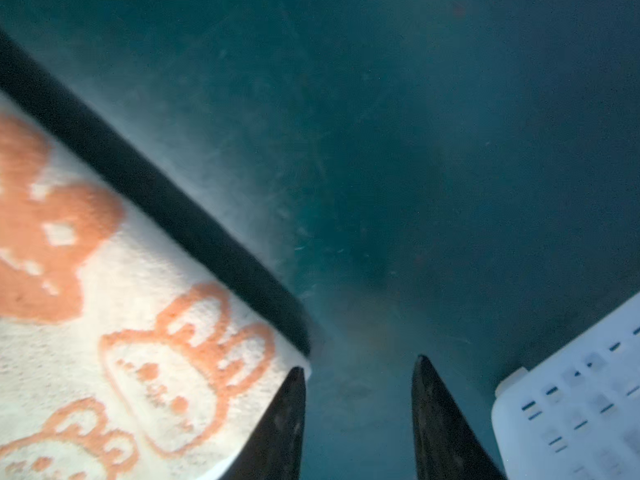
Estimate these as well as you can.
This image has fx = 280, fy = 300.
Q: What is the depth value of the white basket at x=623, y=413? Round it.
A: 0.09 meters
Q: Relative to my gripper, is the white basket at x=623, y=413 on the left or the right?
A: Right
